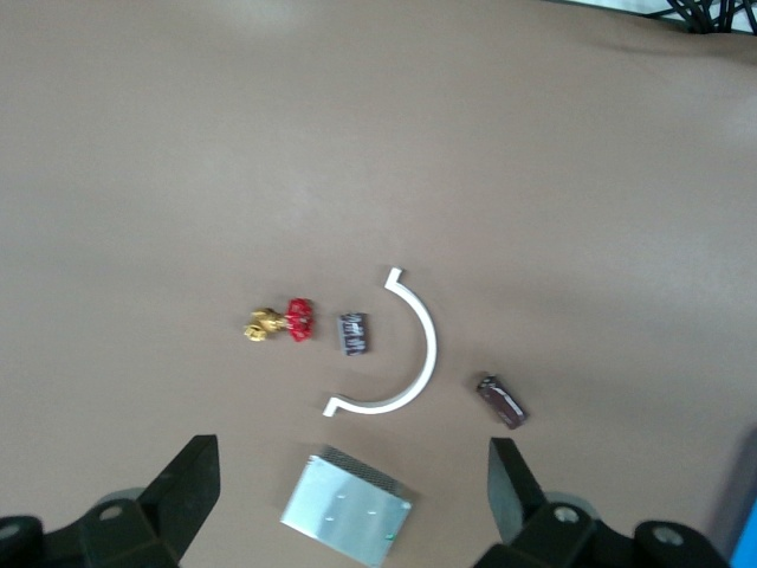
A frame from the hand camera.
Query: Please check if the fingers are aligned to the white curved strip @ [393, 284] within 0.03 m.
Result: no
Query: Compute the lateral displacement of the small dark component @ [492, 391] from the center of the fingertips. Measure in m. Digits only. Use signs: + is right.
Result: +0.137
Query: Along the approach direction, how far must the gripper still advance to reach the small dark component @ [492, 391], in m? Digits only.
Result: 0.360
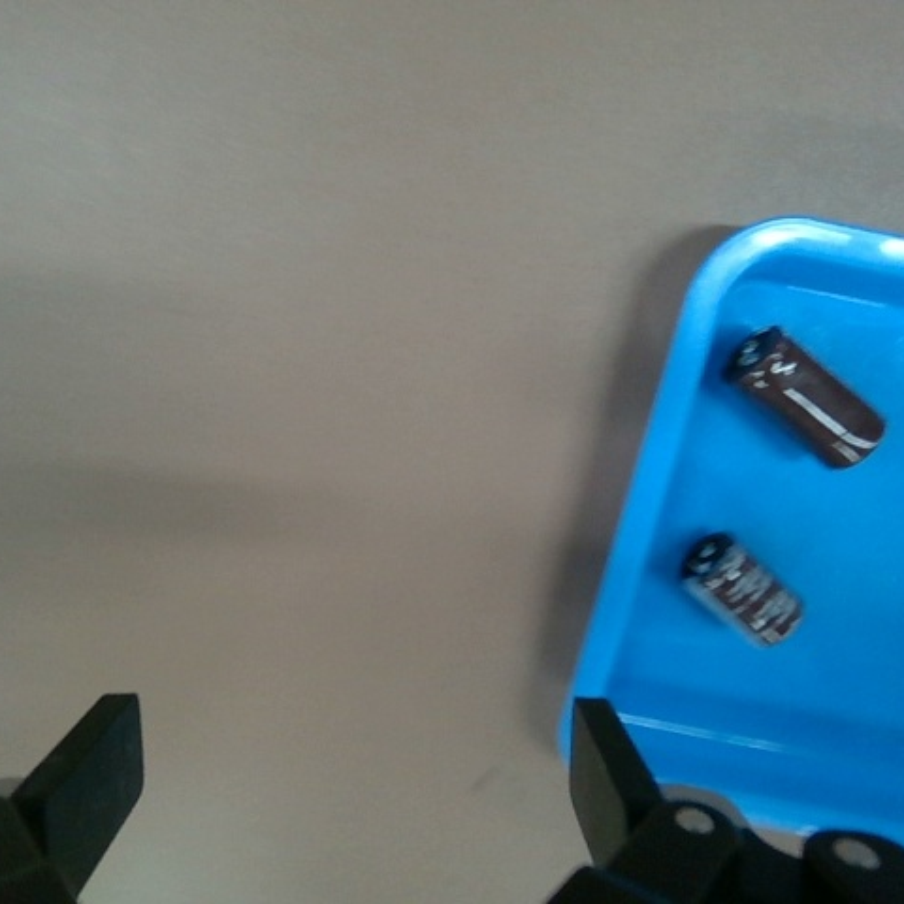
Query: Compute the lateral displacement of the dark brown capacitor @ [769, 366] from the center of the fingertips. Measure in m. Digits only. Positive means right.
Result: +0.154
Query: Along the approach direction, how far must the gripper still advance to reach the dark brown capacitor @ [769, 366], in m? Digits only.
Result: 0.128
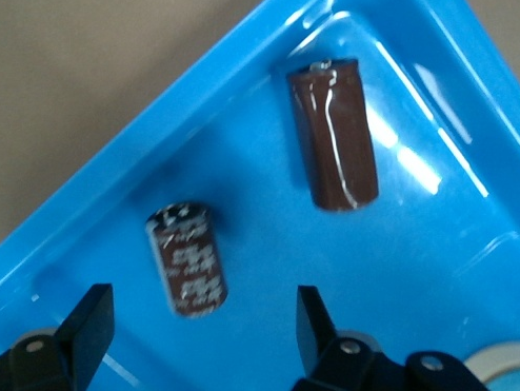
Query: Compute the lateral displacement of the brown capacitor @ [327, 95] from the center of the fingertips. Measure in m. Digits only. Count right as positive.
Result: +0.048
